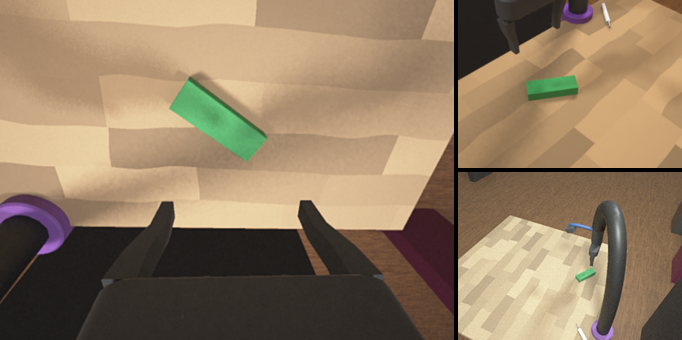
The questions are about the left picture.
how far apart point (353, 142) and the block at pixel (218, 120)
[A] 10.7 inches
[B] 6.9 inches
B
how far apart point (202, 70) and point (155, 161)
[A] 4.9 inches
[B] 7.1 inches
A
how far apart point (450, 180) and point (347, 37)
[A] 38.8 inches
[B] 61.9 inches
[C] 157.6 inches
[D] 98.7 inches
B
